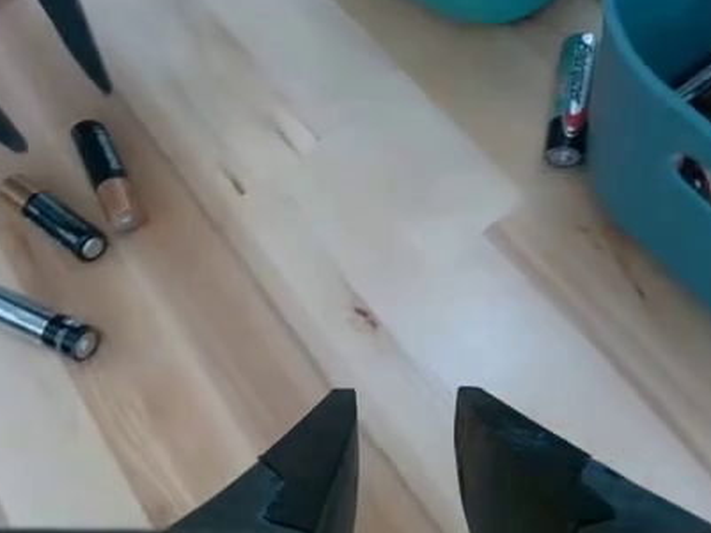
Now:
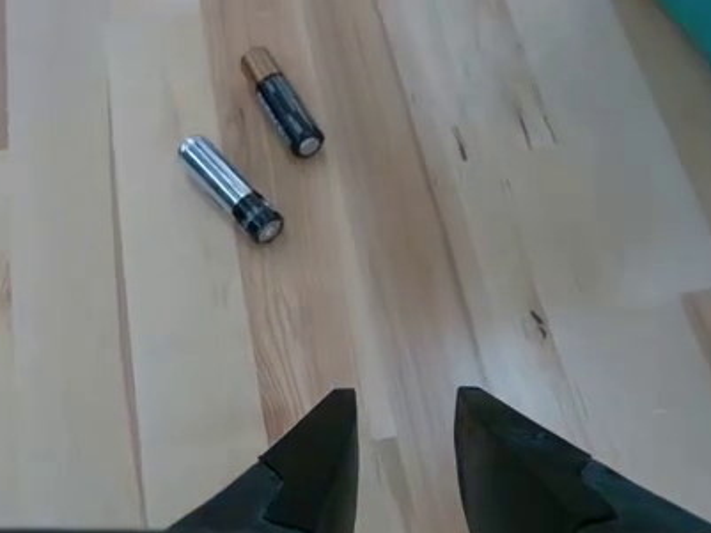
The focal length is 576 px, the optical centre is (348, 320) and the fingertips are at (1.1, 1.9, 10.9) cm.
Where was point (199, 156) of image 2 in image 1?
out of view
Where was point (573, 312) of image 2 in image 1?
[393, 290]
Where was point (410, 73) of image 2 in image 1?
[166, 137]
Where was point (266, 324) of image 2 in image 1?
[120, 432]
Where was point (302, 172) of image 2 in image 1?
[97, 272]
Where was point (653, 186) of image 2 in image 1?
[421, 140]
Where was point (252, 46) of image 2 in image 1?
[5, 178]
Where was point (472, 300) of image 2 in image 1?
[295, 321]
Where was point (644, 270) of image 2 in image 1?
[442, 221]
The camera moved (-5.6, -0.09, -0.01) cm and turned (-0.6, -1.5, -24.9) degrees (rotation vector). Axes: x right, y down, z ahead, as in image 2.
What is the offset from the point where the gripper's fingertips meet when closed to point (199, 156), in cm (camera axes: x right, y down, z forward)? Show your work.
Match in image 1: out of view, so can't triangulate
Depth by eye ≈ 21.7 cm
Right of the camera = (x - centre x) × depth / focal length = (199 - 348) × 21.7 / 576 = -5.6 cm
Down from the camera = (y - centre y) × depth / focal length = (156 - 320) × 21.7 / 576 = -6.2 cm
From the fingertips = (right, down, depth) - fingertips = (-5.6, -6.2, 21.7) - (1.1, 1.9, 10.9) = (-6.7, -8.1, 10.8) cm
Between the fingers? no
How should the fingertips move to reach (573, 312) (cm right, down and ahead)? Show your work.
Match in image 1: (393, 290)
Lens distortion: small
Corrected for the turn = (393, 290) rotated by (0.6, 1.5, 24.9) degrees = (418, 309)
Disparity in x = 418 - 573 = -155 px
Pixels from centre = 418 - 348 = 70 px
Depth = (focal length × move right - pixels from centre × move ahead) / disparity = (576 × (-5.6) - 70 × (-0.01)) / (-155) = (-3225.6 - (-0.7)) / (-155) = -3224.9 / (-155) = 20.8 cm
Right of the camera = (x - centre x) × depth / focal length = (573 - 348) × 20.8 / 576 = 8.1 cm
Down from the camera = (y - centre y) × depth / focal length = (312 - 320) × 20.8 / 576 = -0.3 cm
From the fingertips = (right, down, depth) - fingertips = (8.1, -0.3, 20.8) - (1.1, 1.9, 10.9) = (7.0, -2.2, 9.9) cm
Between the fingers? no
